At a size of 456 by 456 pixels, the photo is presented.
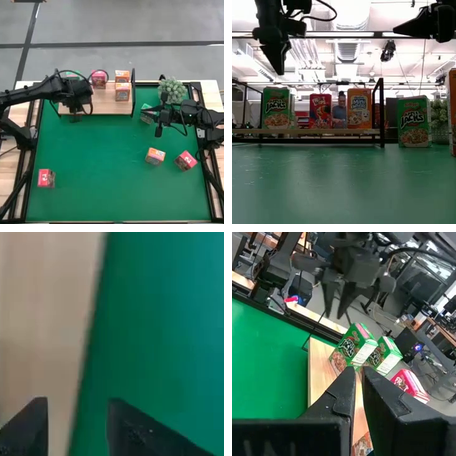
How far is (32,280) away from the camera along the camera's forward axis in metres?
0.240

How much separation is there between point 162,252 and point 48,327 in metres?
0.104

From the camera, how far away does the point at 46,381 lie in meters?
0.250

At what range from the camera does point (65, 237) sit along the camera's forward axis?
0.770 feet

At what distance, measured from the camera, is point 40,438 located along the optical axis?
8.0 centimetres

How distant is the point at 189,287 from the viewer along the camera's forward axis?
274mm

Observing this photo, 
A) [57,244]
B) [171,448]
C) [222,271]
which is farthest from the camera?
[222,271]

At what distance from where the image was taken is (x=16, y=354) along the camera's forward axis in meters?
0.248

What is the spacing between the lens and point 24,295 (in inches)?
9.51

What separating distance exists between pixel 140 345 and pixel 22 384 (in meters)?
0.098

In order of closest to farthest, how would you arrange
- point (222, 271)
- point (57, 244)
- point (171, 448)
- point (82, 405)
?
point (171, 448)
point (57, 244)
point (222, 271)
point (82, 405)

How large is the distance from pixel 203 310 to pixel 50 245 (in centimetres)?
12.4

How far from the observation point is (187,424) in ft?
0.943

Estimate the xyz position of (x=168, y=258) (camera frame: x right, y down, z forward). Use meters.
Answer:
(0.041, -0.064, 0.272)

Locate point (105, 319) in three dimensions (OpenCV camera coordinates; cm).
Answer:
(-0.6, -2.0, 28.1)

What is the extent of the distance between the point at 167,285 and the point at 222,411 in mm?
106

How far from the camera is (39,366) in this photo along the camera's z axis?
248mm

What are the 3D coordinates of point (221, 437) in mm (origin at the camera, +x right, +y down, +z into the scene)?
(83, 73, 287)

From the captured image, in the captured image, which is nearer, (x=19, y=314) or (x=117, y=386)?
(x=19, y=314)

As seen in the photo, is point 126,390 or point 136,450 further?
point 126,390

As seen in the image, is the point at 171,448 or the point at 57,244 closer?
the point at 171,448

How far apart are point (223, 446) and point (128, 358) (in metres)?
0.100

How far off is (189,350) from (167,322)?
2.7 cm
